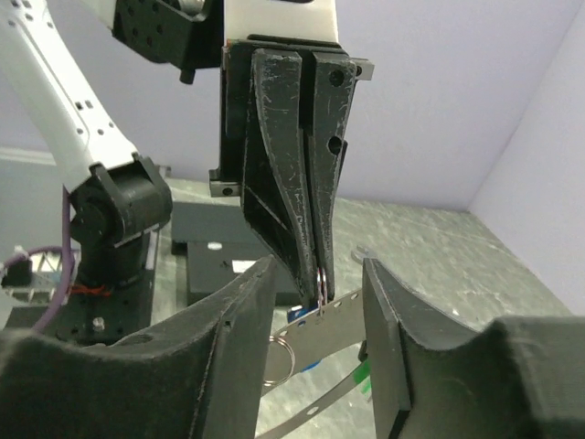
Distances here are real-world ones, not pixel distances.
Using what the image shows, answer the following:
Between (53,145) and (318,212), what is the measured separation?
0.332 meters

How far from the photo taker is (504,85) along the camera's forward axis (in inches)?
30.78

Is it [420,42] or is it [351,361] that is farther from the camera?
[420,42]

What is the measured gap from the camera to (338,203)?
2.632 ft

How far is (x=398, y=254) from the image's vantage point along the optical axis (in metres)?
0.698

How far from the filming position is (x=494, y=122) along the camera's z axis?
0.830 metres

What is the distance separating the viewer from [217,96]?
2.238ft

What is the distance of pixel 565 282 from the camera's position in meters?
0.696

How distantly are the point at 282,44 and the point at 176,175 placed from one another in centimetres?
59.5

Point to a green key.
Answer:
(361, 371)

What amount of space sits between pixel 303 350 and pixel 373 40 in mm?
629

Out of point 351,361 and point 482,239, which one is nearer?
point 351,361

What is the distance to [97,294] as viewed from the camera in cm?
45.9

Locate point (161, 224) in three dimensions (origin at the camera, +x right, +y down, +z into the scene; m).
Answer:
(-0.141, 0.005, 0.448)

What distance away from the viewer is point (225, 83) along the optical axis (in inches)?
7.93

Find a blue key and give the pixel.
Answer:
(293, 315)

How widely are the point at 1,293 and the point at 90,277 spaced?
0.272 feet

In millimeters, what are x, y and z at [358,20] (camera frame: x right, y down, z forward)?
(111, -332, 651)

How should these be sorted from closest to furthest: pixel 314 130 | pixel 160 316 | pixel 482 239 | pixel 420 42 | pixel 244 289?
pixel 244 289 < pixel 314 130 < pixel 160 316 < pixel 420 42 < pixel 482 239
